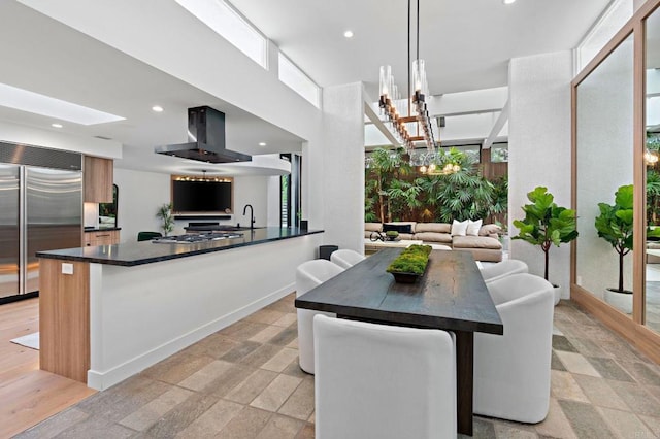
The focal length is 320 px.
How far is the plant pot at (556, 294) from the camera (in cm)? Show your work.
Opposite edges: (555, 285), (557, 305)
Physical size ≈ 25.2 cm
Size in the image = √((557 - 555)² + (305 - 285)²) = 20 px
Distance = focal length × physical size / size in the image = 320 × 25.2 / 20 = 403.2 cm
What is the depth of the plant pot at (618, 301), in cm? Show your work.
Opposite edges: (604, 298), (632, 298)
Physical size ≈ 28.3 cm
Size in the image = 632 - 604 = 28 px
Distance = focal length × physical size / size in the image = 320 × 28.3 / 28 = 323.4 cm
